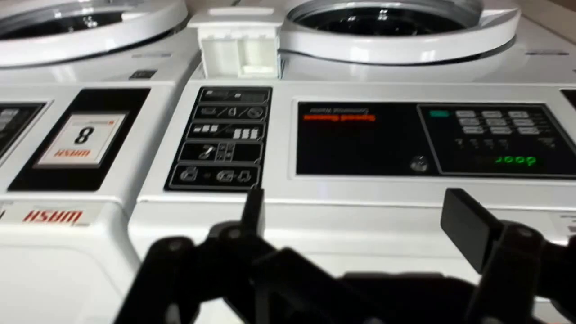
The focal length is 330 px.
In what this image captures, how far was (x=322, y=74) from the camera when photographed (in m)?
0.532

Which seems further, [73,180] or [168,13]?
[168,13]

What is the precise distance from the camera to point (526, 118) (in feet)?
1.400

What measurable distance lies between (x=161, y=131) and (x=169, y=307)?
40.0 cm

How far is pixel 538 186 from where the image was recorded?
0.352 metres

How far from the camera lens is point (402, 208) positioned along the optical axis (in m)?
0.341

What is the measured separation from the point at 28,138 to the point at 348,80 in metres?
0.451

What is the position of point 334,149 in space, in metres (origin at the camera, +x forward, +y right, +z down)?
(0.401, 0.053, -0.017)

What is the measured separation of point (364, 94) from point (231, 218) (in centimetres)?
26.5

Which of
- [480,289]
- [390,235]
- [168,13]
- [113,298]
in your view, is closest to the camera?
[480,289]

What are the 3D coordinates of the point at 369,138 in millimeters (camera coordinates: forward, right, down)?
(412, 99, -31)

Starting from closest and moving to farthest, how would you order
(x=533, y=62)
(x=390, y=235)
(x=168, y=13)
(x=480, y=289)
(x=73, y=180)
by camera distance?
1. (x=480, y=289)
2. (x=390, y=235)
3. (x=73, y=180)
4. (x=533, y=62)
5. (x=168, y=13)

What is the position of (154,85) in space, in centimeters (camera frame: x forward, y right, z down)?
(50.4, -20.7, -11.8)

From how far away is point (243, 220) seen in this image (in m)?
0.127

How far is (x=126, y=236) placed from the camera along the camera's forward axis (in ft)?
1.187

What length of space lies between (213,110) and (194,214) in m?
0.171

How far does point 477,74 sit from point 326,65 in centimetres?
23.6

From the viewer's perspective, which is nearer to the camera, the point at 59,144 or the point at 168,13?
the point at 59,144

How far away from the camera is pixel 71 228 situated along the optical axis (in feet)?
1.112

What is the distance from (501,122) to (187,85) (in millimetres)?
440

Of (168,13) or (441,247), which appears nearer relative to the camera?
(441,247)

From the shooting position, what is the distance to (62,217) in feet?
1.130

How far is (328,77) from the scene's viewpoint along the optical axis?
52.7cm
